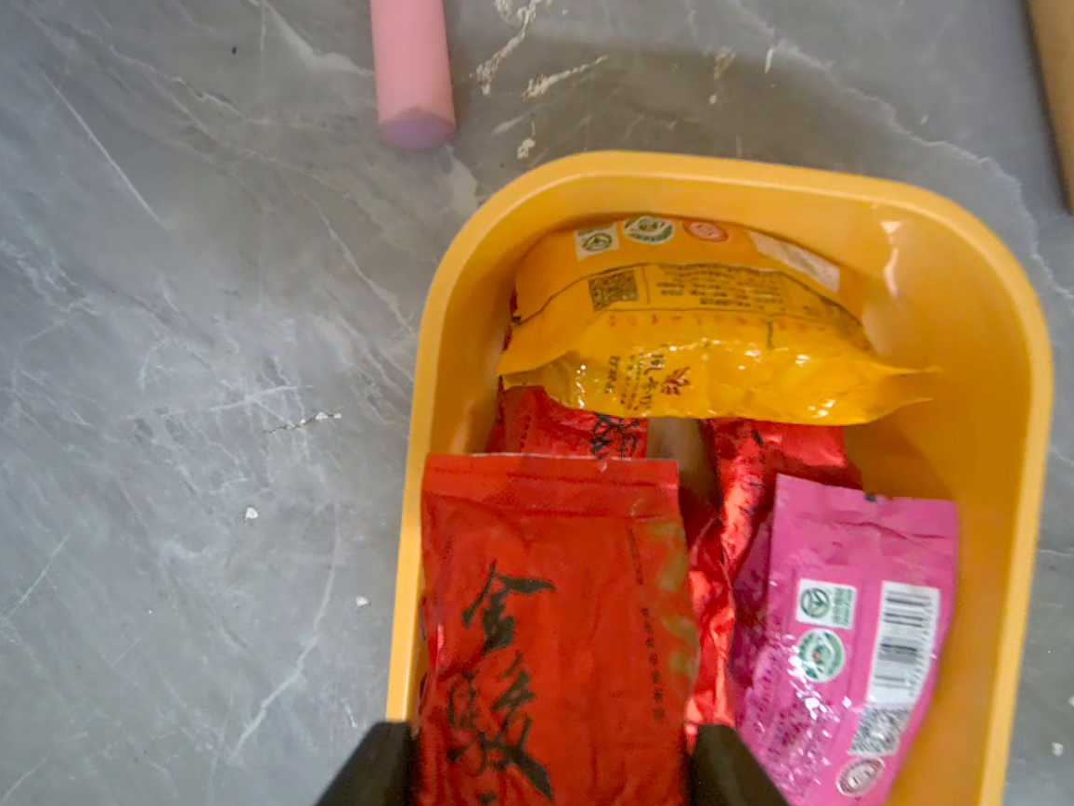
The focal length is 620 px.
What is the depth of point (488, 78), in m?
0.222
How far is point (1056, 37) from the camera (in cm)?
20.8
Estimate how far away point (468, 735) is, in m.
0.086
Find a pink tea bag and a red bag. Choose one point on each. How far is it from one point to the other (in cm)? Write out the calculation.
Pink tea bag: at (847, 578), depth: about 17.8 cm
Red bag: at (550, 803), depth: about 8.0 cm
Offset across the image: about 8.7 cm
Depth offset = 17.8 - 8.0 = 9.8 cm
Straight-line distance = sqrt(offset across the image^2 + depth offset^2) = sqrt(8.7^2 + 9.8^2) = 13.1 cm
